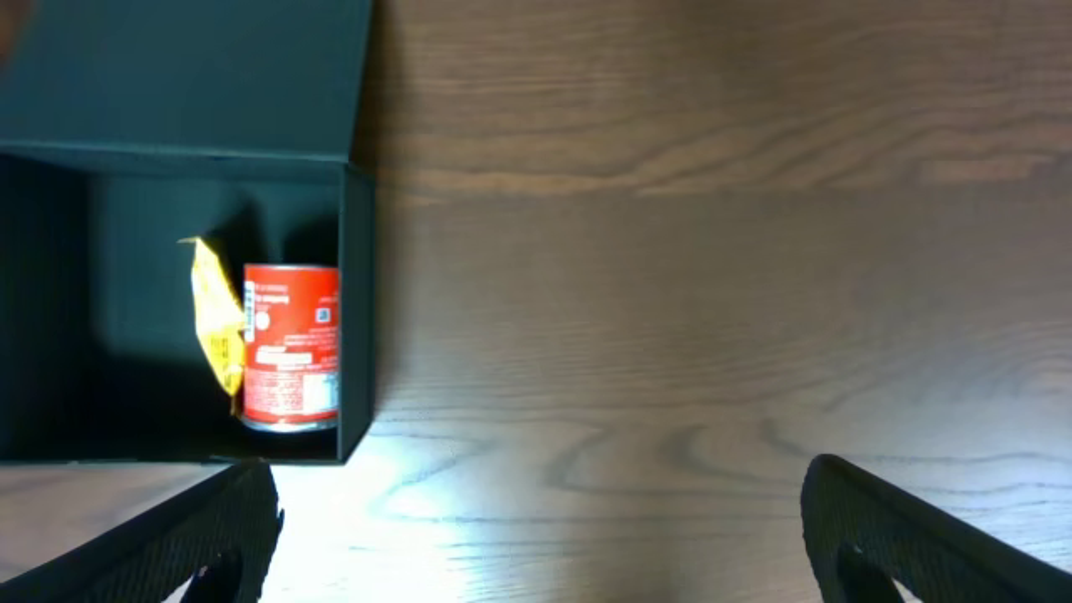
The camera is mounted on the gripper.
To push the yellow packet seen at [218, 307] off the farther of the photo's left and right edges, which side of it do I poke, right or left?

Left

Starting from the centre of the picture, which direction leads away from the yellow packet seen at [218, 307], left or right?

Right

